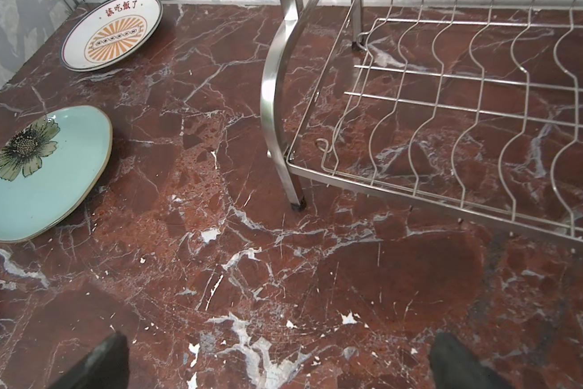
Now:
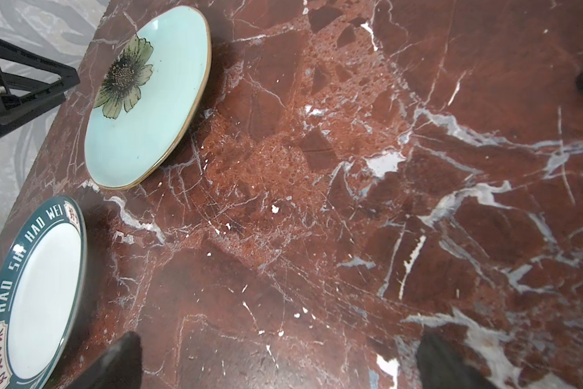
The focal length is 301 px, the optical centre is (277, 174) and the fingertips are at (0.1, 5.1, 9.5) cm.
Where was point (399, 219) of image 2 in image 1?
[212, 266]
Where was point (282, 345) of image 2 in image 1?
[134, 348]
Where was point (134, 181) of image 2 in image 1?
[28, 236]
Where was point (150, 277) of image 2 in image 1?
[29, 315]
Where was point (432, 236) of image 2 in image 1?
[226, 275]
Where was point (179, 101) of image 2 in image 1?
[78, 176]
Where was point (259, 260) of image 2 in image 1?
[126, 295]
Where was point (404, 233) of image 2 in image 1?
[213, 274]
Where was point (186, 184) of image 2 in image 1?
[75, 241]
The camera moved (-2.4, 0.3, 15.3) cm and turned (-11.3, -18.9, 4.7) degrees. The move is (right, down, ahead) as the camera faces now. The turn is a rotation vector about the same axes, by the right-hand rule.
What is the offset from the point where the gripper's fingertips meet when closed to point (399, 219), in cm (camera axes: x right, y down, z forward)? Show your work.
Match in image 1: (212, 266)
Lens distortion: small
Corrected for the turn = (212, 266) rotated by (11.3, 18.9, -4.7) degrees = (318, 204)
Parallax in x = 318 - 399 = -81 px
Pixels from centre = 318 - 277 = 41 px
Depth = (focal length · move right - pixels from centre · move ahead) / parallax = (301 · (-2.4) - 41 · 15.3) / (-81) = (-722.4 - 627.3) / (-81) = -1349.7 / (-81) = 16.7 cm
Right of the camera ≈ 6.8 cm
Down from the camera ≈ 2.3 cm
Offset = (right, down, depth) - fingertips = (6.8, 2.3, 16.7) - (0.1, 5.1, 9.5) = (6.7, -2.8, 7.2) cm
Between the fingers? no
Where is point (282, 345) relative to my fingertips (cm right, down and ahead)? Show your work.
Match in image 1: (134, 348)
Lens distortion: small
Corrected for the turn = (134, 348) rotated by (11.3, 18.9, -4.7) degrees = (259, 271)
Parallax in y = 271 - 345 = -74 px
Pixels from centre = 271 - 174 = 97 px
Depth = (focal length · move down - pixels from centre · move ahead) / parallax = (301 · 0.3 - 97 · 15.3) / (-74) = (90.3 - 1484.1) / (-74) = -1393.8 / (-74) = 18.8 cm
Right of the camera ≈ 0.3 cm
Down from the camera ≈ 10.0 cm
Offset = (right, down, depth) - fingertips = (0.3, 10.0, 18.8) - (0.1, 5.1, 9.5) = (0.2, 4.9, 9.3) cm
Between the fingers? no
